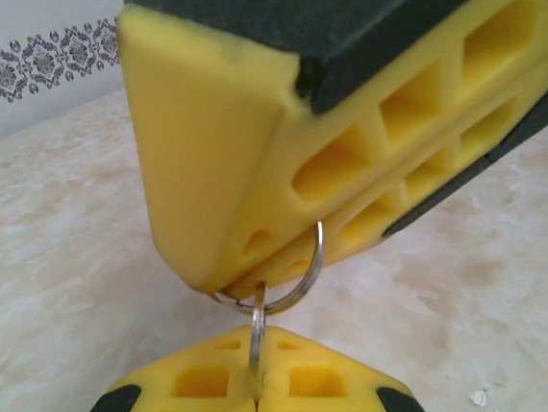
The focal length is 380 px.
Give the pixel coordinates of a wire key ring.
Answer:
(316, 262)

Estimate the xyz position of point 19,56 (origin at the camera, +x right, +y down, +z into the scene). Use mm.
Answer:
(-342, -201, 488)

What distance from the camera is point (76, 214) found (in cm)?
31.6

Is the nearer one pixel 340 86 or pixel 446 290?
pixel 340 86

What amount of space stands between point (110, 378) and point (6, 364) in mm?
63

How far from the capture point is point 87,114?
20.82 inches

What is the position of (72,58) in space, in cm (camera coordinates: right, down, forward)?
(-30.4, -22.3, 55.3)

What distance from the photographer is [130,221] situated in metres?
0.302

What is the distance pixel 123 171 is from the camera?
376 millimetres

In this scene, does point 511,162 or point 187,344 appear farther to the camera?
point 511,162

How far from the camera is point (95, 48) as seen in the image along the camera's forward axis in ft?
1.917

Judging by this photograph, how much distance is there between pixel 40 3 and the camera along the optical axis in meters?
0.498

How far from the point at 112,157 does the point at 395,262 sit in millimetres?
312

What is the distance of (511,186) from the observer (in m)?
0.310

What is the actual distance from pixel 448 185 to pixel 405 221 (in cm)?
1.0

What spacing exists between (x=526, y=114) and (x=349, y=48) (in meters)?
0.047

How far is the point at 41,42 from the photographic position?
1.672 feet

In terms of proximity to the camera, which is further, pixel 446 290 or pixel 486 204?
pixel 486 204
